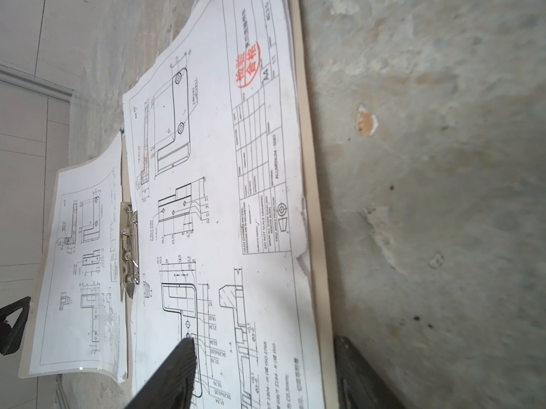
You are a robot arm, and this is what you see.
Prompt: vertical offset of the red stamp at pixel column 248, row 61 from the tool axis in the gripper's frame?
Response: up by 0.104m

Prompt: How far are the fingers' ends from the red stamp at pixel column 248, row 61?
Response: 0.147m

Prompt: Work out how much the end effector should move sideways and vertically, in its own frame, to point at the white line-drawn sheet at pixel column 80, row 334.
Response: left by 0.241m, down by 0.179m

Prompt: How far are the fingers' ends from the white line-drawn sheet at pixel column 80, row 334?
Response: 0.335m

